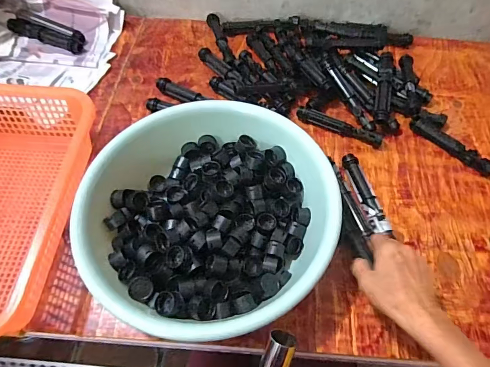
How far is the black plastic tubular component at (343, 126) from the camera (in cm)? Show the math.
Edges: (296, 111), (382, 142)
Actual size ~ 14.7 cm
Size in the image = sqrt((382 - 296)**2 + (142 - 111)**2) = 91 px
Focal length ~ 370 px
Depth = focal length * actual size / size in the image = 370 * 14.7 / 91 = 59.8 cm
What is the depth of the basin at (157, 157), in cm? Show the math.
Edges: (69, 220), (342, 220)
Actual size ~ 35.0 cm
Size in the image = 342 - 69 = 273 px
Depth = focal length * actual size / size in the image = 370 * 35.0 / 273 = 47.4 cm
